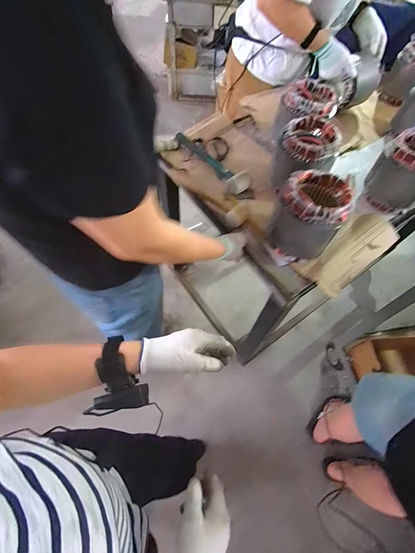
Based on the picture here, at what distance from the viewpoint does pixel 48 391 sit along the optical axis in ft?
1.13

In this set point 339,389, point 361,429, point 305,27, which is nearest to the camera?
point 361,429

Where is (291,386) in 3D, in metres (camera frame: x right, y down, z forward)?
(0.436, 0.574, 1.404)

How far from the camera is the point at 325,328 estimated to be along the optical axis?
1.49 meters

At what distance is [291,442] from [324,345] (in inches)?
19.80

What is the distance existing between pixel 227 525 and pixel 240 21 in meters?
1.46

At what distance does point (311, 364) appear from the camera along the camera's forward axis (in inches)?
56.29

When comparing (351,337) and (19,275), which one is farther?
(19,275)

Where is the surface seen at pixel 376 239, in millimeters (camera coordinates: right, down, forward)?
(427, -93, 682)

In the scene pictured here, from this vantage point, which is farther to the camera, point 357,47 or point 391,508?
point 357,47

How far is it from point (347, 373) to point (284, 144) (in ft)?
3.83

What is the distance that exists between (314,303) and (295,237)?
776 mm

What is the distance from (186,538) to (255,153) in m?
0.92

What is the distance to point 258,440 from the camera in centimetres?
128.7

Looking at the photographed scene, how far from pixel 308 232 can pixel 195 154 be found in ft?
1.48

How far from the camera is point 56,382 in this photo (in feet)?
1.13

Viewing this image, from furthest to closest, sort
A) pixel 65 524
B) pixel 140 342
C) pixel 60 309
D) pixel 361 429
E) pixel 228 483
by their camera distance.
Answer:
pixel 60 309 → pixel 228 483 → pixel 361 429 → pixel 140 342 → pixel 65 524

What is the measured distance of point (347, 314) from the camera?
1633 mm

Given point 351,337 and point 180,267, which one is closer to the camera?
point 351,337

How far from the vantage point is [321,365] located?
1.42 m

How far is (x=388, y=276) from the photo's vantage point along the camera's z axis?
1801mm

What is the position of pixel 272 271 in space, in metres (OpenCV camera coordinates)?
(0.152, -0.012, 0.632)

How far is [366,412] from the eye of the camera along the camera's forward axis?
0.63 metres
